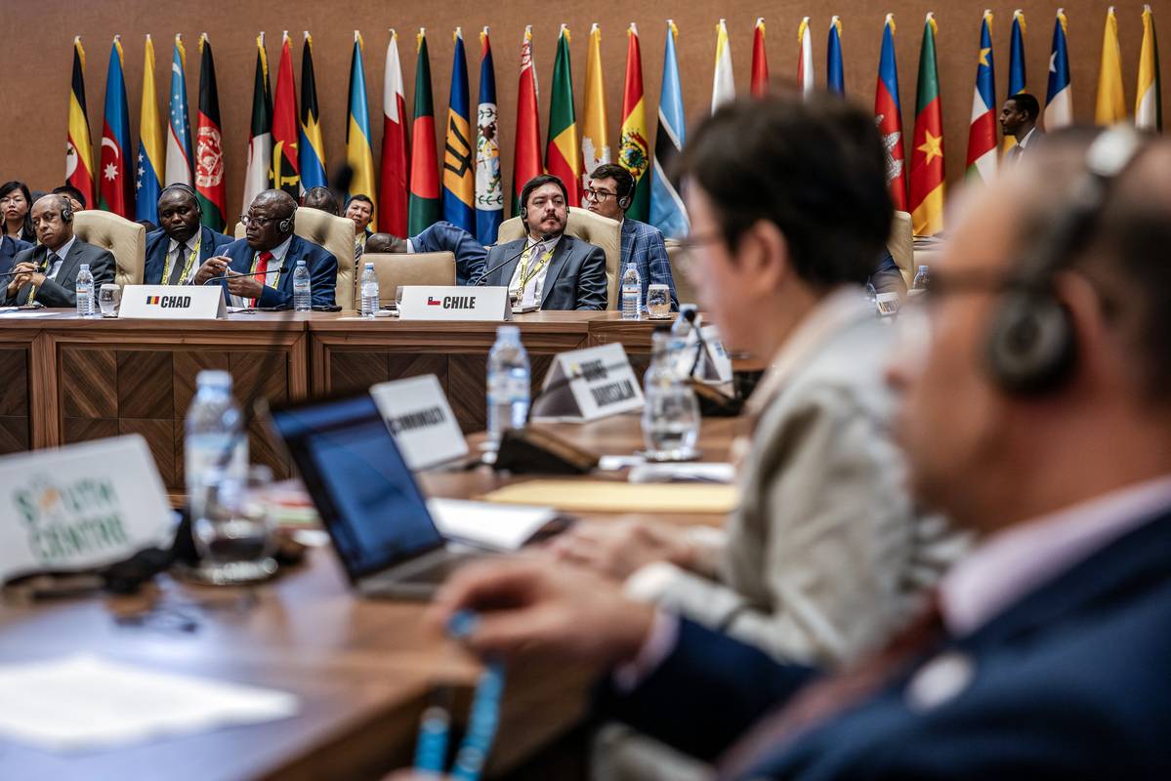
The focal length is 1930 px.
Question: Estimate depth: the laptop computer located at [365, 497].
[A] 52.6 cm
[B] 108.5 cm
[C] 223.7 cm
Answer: C

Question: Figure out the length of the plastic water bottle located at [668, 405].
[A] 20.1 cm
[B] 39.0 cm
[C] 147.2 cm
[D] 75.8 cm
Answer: A

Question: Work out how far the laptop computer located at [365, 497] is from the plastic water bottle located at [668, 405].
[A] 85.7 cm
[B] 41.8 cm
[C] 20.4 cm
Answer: A

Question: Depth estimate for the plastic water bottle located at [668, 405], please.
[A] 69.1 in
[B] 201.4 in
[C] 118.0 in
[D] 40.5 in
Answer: C

